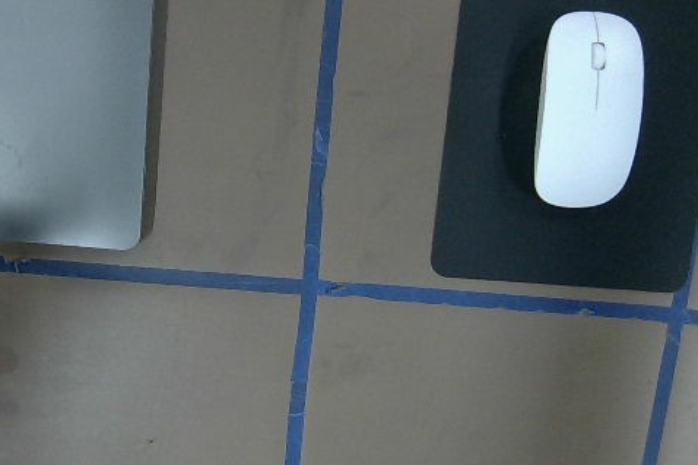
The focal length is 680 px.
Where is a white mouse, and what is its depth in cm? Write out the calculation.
Pixel: (595, 60)
Edges: (582, 207), (598, 11)
Apparent span = sqrt((598 - 582)^2 + (207 - 11)^2) = 197 px
Physical span: about 11.2 cm
Distance from the camera = focal length * physical span / apparent span = 680 * 11.2 / 197 = 38.7 cm
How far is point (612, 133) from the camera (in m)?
0.390
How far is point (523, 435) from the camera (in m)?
0.447
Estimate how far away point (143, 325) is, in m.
0.430
